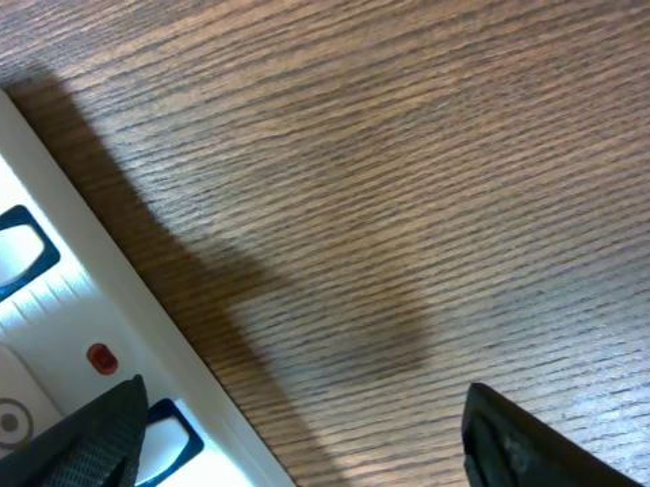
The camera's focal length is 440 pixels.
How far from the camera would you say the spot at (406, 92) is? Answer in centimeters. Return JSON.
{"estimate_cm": 9.9}
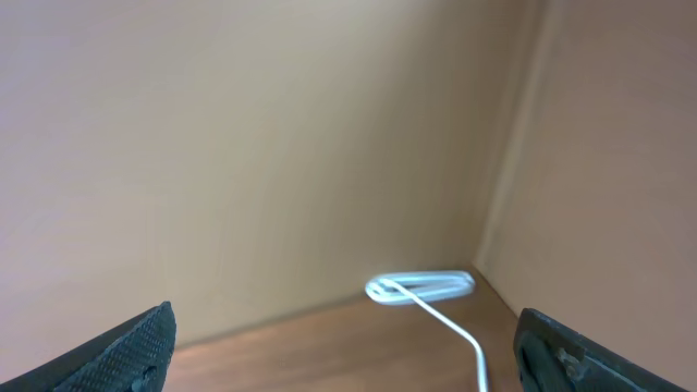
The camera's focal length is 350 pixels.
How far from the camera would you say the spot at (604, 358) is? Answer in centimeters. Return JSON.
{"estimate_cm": 6.6}
